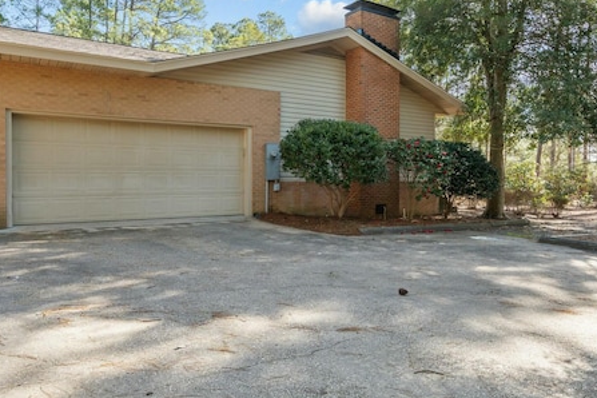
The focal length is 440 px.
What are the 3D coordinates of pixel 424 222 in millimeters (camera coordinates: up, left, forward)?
(-562, -3066, 10627)

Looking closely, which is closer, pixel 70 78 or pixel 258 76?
pixel 70 78

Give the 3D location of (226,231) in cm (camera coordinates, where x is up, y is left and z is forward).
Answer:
(-63, 140, 870)

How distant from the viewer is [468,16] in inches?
434

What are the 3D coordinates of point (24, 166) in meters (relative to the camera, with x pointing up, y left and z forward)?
(0.64, 5.25, 8.64)

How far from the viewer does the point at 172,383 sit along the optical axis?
252 centimetres

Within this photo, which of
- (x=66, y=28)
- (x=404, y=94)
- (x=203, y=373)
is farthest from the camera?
(x=66, y=28)

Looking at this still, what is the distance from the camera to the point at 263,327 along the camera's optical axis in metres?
3.47

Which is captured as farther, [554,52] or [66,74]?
[554,52]

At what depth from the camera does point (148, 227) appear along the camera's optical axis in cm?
898

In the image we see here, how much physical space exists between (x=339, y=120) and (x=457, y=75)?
4133 mm

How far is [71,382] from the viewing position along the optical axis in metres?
2.51

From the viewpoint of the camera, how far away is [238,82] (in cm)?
1045

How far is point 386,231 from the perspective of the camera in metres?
9.47

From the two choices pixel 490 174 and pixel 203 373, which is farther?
pixel 490 174

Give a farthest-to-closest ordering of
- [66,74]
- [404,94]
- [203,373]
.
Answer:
1. [404,94]
2. [66,74]
3. [203,373]

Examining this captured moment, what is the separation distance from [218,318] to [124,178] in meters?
6.79

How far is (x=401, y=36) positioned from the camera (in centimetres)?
1290

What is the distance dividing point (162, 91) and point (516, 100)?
8894 millimetres

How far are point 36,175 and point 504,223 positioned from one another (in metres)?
10.7

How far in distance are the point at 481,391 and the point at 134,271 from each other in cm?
413

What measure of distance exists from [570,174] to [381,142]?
991 centimetres

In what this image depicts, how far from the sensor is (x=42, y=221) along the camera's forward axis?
8863mm
